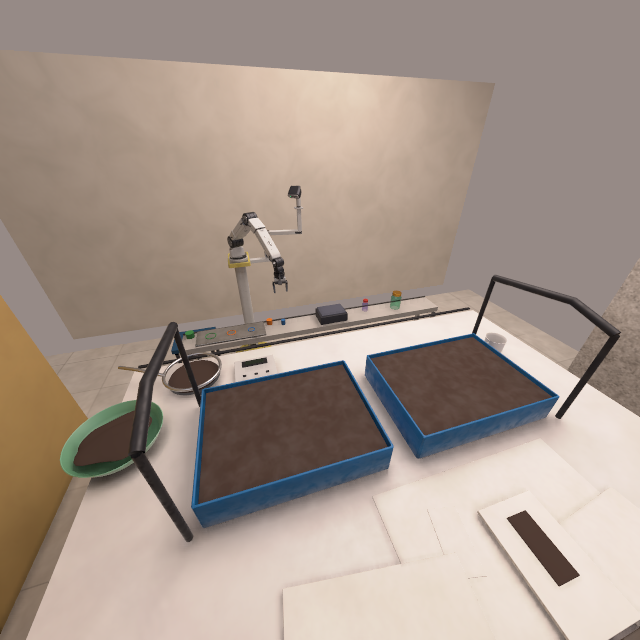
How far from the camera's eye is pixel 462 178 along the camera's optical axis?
3269 mm

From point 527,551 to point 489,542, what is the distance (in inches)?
3.84

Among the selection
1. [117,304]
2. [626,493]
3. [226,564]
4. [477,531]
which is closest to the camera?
[226,564]

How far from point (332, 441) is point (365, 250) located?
109.24 inches

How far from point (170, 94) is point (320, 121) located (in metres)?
1.265

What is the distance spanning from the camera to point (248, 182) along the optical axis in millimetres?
2639

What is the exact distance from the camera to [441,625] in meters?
0.690

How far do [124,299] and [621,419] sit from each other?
3.859 metres

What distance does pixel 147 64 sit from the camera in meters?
2.049

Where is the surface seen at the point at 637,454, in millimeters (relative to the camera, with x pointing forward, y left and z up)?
(1085, -1273, -539)

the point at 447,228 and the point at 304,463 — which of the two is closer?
the point at 304,463

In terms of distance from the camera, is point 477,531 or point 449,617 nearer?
point 449,617

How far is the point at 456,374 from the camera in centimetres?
129.7

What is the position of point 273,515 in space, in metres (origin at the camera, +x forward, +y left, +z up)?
(0.910, 0.156, -0.657)

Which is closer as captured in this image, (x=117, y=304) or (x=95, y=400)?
(x=95, y=400)

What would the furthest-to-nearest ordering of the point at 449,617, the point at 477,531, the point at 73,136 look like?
the point at 73,136, the point at 477,531, the point at 449,617

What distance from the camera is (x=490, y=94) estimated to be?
2871 mm

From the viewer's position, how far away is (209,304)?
3.157 metres

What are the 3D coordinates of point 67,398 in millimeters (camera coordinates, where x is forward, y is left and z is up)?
(1751, 1635, -508)

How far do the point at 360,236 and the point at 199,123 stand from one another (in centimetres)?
191.7

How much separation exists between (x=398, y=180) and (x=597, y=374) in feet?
8.203

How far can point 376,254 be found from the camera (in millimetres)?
3461

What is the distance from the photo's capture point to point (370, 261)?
3.488 meters
